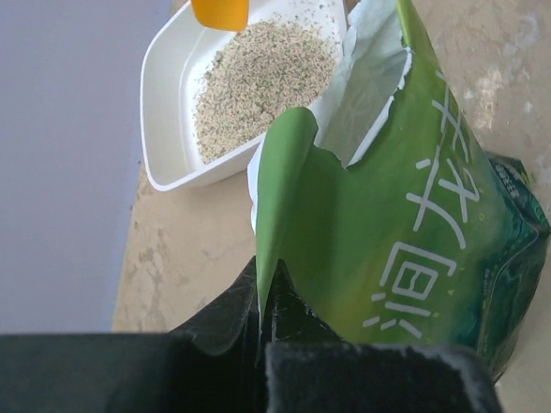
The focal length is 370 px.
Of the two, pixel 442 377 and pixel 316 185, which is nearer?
pixel 442 377

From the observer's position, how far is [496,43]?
340 mm

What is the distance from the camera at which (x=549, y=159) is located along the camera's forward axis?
11.88 inches

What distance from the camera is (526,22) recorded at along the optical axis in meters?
0.325

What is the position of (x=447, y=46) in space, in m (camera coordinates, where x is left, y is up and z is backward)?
(-0.179, 0.167, -0.369)

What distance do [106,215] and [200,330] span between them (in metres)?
0.710

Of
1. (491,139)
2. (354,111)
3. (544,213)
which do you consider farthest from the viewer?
(491,139)

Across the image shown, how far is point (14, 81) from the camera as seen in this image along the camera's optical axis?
580 mm

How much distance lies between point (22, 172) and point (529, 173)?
701 mm

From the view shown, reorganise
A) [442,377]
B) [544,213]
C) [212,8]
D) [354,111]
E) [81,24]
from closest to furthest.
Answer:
[442,377], [354,111], [544,213], [212,8], [81,24]

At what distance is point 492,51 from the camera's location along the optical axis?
341 mm

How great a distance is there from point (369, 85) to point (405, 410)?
173 millimetres

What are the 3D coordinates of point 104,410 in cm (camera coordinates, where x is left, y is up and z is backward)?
(1.4, -1.7, -3.0)

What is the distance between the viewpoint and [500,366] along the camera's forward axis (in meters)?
0.294

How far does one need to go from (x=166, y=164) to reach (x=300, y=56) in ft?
0.845

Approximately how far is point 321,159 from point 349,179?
0.064ft

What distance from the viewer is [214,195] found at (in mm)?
568

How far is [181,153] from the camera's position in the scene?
1.965 ft

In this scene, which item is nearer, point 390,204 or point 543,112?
point 390,204

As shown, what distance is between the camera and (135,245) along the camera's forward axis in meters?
0.691

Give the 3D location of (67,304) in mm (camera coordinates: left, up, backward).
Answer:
(381, -180, -679)

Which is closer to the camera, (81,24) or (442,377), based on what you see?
(442,377)

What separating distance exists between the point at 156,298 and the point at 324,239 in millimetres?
552
